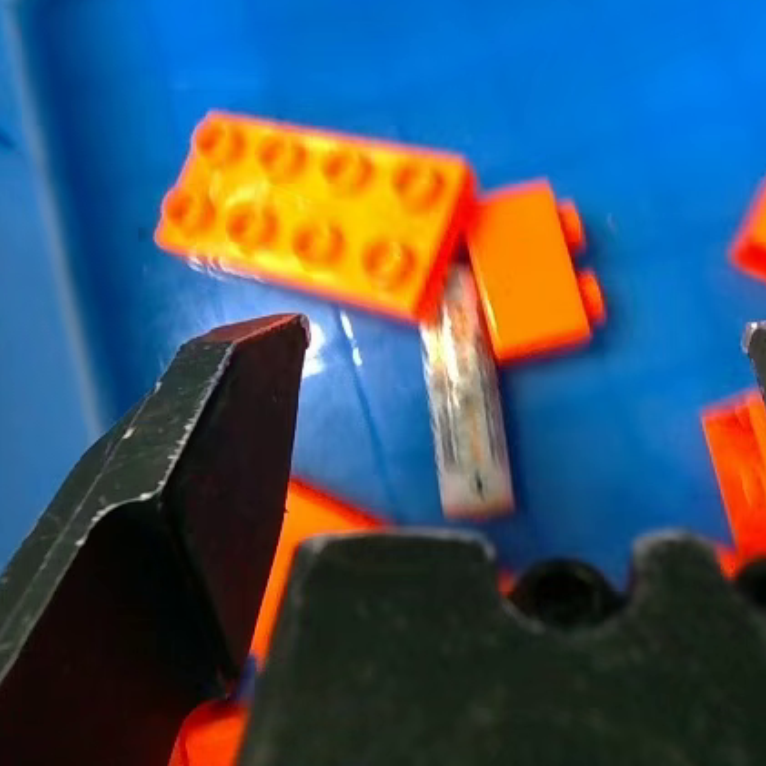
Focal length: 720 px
[request] How wide must the gripper open to fit around the silvery battery? Tell me briefly.
[reply] Just about 0.5in.
[request] How far is the blue bin from where the picture was taken? Tell me briefly.
[reply] About 6.2in from the camera.
[request] How far does the blue bin at (635, 48) sit from the silvery battery at (457, 355)? Tell me briefly.
[reply] 3.2in
[request] what is distance of the silvery battery to the camera
Tell me briefly.
[reply] Approximately 4.9in.
[request] How long is the silvery battery from one end to the other? Tell me briefly.
[reply] 1.7in or so.
